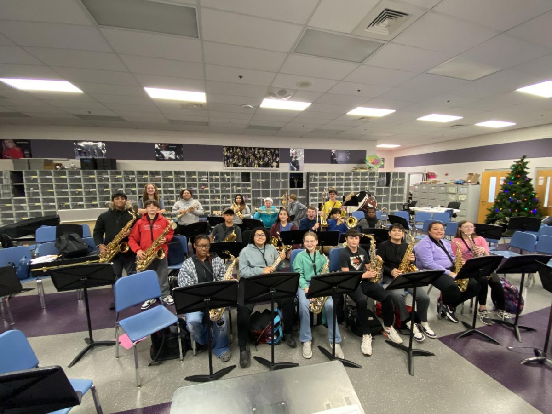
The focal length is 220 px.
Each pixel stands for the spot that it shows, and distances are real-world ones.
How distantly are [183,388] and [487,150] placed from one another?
14.2 meters

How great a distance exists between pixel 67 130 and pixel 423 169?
17460 millimetres

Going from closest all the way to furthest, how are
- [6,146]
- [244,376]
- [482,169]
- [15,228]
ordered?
[244,376] → [15,228] → [6,146] → [482,169]

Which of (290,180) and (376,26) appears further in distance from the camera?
(290,180)

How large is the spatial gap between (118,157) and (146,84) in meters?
5.13

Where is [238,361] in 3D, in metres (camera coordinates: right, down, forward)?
(-0.46, 1.94, 2.82)

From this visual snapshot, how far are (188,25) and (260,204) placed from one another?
24.2 ft

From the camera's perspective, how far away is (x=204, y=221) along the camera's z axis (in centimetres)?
556

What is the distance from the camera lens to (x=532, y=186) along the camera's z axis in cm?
853

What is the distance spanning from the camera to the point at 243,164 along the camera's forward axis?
9.87 m

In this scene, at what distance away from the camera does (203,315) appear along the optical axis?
291 cm

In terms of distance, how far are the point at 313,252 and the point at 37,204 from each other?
9.51 meters

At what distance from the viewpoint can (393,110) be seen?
21.4 ft

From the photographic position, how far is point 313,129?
8742mm

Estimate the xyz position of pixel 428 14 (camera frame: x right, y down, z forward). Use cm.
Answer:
(185, -234, 273)

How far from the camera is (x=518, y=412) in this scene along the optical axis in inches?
85.9

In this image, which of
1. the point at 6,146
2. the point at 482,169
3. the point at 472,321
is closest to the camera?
the point at 472,321

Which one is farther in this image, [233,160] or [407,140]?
[407,140]

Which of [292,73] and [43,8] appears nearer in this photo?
[43,8]

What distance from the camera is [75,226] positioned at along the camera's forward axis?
18.1 ft

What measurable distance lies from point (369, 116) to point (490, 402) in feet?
22.4

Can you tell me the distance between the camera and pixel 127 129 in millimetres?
8453

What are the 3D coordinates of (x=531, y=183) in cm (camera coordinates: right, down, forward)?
(1007, -93, 886)
